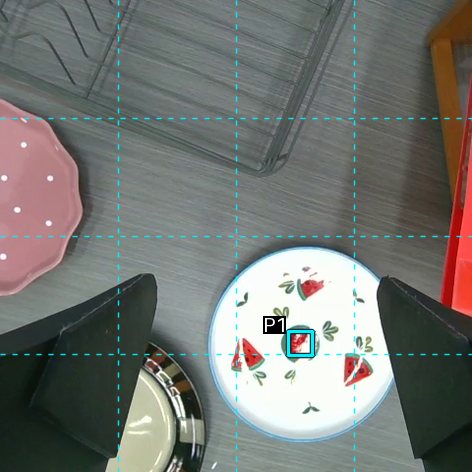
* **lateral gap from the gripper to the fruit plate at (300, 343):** 3 cm right
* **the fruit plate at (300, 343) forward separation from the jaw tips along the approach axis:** 10 cm
